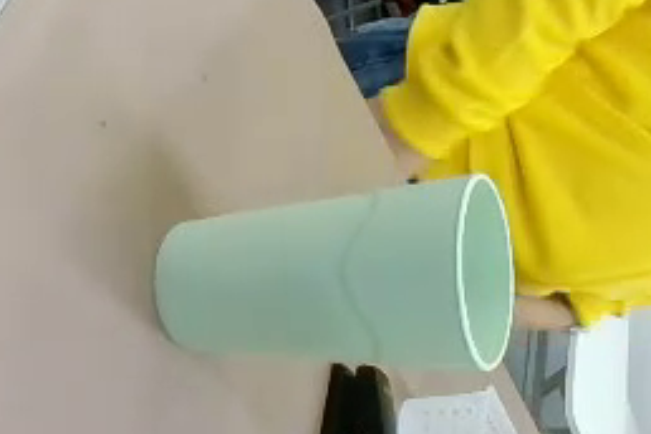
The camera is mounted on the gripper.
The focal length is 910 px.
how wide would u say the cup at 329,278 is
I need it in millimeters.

Approximately 74 mm

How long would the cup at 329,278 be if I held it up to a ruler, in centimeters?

Approximately 17.6 cm

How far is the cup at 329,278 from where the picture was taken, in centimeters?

Approximately 39.3 cm

